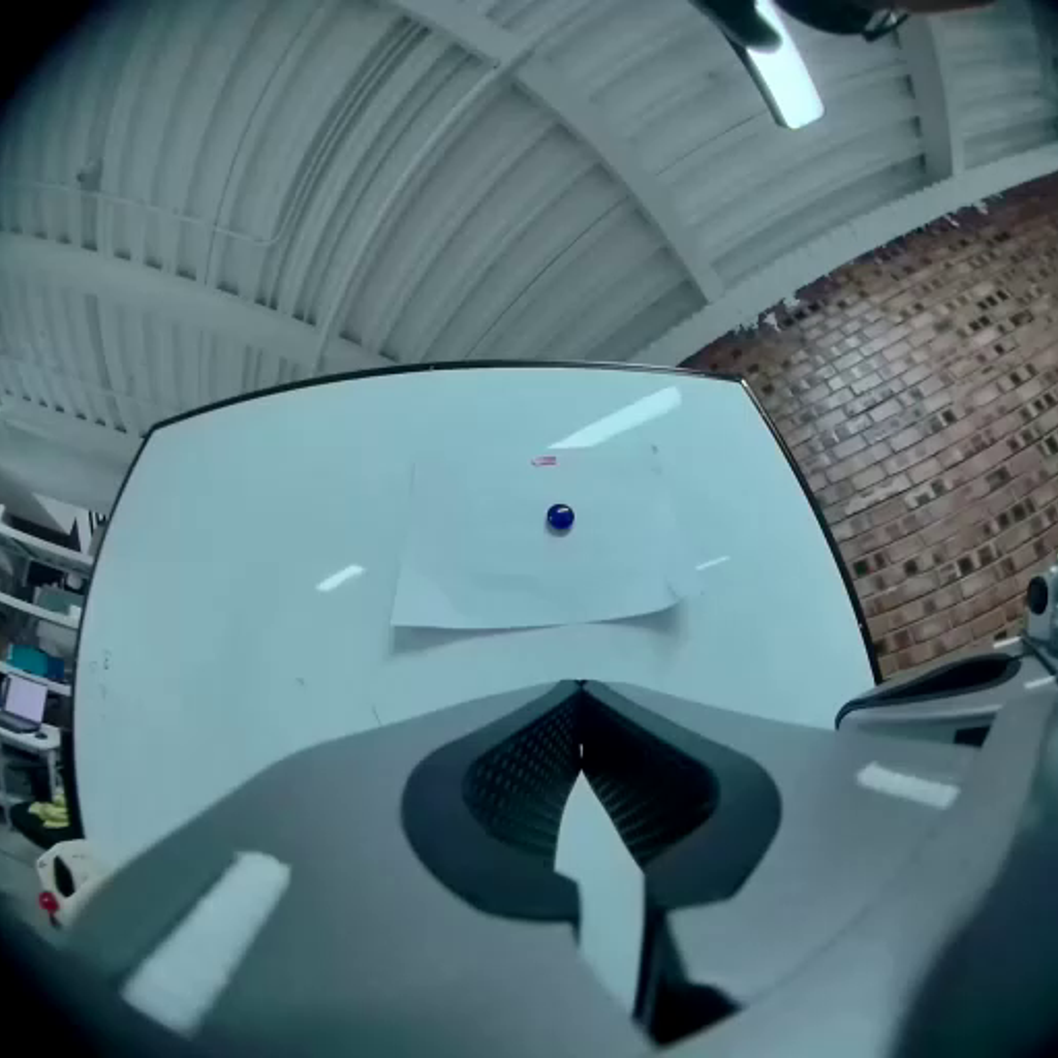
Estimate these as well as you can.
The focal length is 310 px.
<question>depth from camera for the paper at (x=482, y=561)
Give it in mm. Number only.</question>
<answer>303</answer>
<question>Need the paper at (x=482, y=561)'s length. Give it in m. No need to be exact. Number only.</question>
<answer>0.30</answer>
